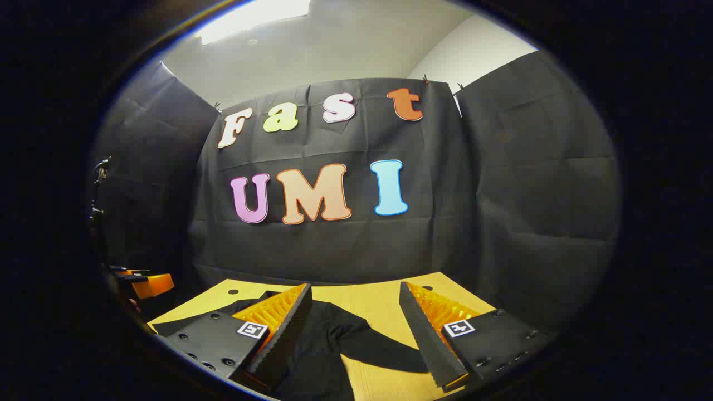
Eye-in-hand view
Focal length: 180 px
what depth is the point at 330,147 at 0.881 m
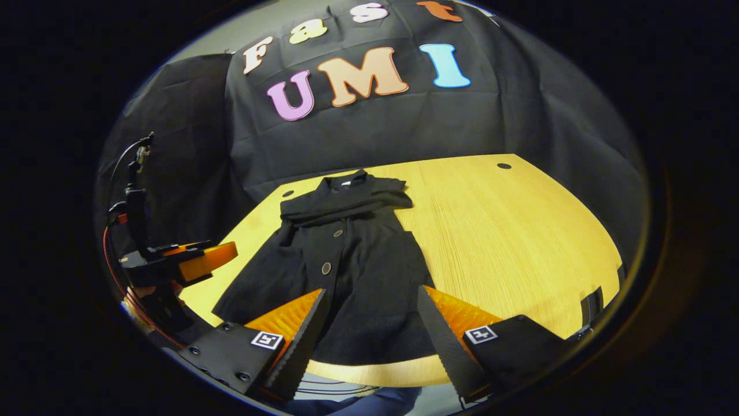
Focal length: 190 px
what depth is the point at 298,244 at 0.383 m
